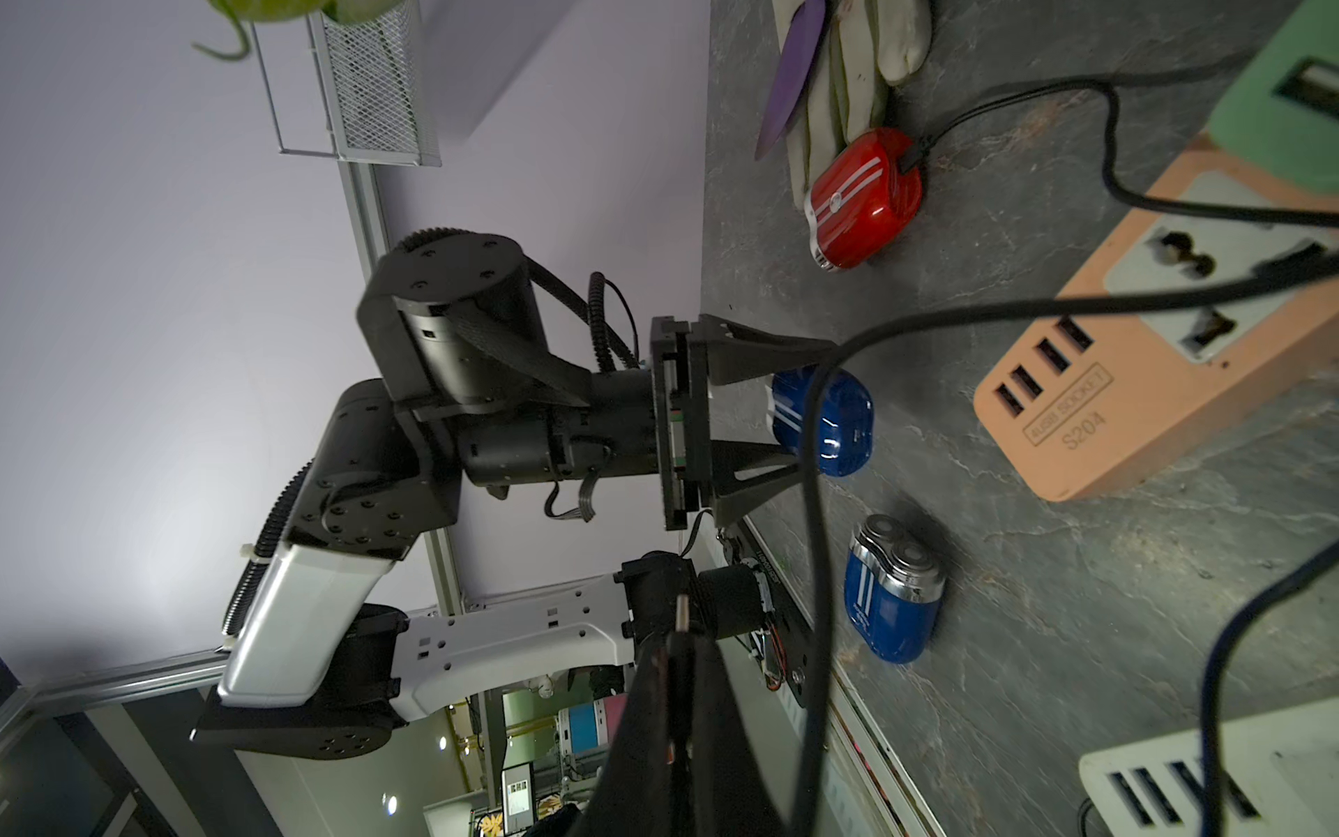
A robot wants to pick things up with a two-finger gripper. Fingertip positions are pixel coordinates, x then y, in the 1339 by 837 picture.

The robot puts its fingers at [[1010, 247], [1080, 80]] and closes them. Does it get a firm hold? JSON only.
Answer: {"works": false, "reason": "misses"}

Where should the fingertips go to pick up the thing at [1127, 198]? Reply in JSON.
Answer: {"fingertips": [[1144, 256], [1199, 142]]}

